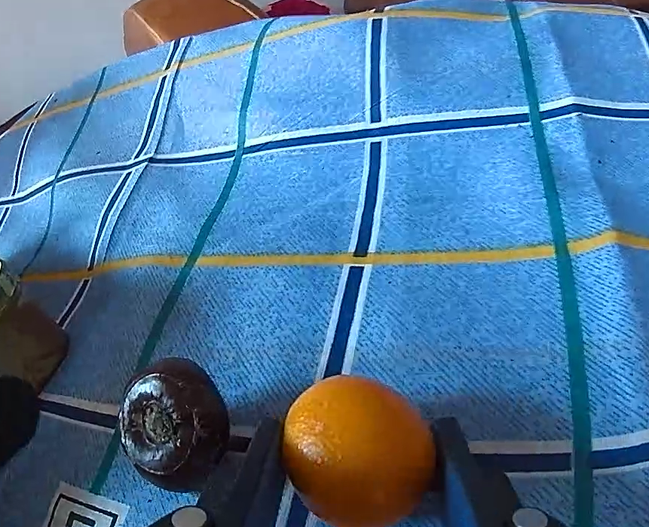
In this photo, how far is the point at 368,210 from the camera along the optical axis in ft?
0.659

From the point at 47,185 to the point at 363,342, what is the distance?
280 mm

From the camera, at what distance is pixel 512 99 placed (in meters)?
0.202

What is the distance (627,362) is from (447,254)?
0.078 m

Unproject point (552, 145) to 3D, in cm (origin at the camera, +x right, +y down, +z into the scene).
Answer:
(10.1, -5.5, 18.5)

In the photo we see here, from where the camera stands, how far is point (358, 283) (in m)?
0.173

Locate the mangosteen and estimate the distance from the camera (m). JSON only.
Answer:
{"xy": [173, 422], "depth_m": 0.120}

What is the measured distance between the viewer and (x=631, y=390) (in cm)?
11.0

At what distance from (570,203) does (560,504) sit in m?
0.117

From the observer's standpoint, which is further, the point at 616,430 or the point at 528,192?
the point at 528,192

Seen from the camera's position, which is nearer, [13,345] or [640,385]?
[640,385]

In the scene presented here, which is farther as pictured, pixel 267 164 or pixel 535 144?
pixel 267 164

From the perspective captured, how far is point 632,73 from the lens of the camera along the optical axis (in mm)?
183

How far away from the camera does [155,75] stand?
30.3cm

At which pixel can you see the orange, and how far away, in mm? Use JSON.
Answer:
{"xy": [357, 451], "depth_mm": 94}

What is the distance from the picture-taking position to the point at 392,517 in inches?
3.64

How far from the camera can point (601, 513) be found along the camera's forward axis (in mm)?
90

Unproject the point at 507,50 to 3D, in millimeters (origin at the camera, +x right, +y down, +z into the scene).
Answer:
(92, -113, 210)

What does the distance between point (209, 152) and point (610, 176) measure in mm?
210
